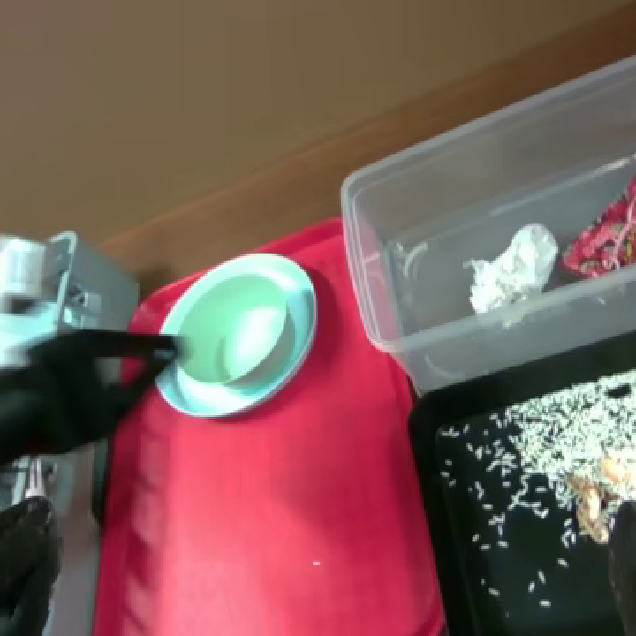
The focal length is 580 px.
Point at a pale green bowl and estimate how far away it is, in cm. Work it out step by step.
Location: (235, 320)
Edges: (234, 278), (234, 384)
Span in pixels = 384 - 278 = 106 px
True span ≈ 10.7 cm
Depth = focal length · true span / span in pixels = 580 · 10.7 / 106 = 58.5 cm
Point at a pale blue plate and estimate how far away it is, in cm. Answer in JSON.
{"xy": [204, 400], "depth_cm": 54.4}
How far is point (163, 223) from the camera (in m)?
0.76
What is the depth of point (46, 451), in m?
0.32
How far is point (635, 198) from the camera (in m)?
0.47
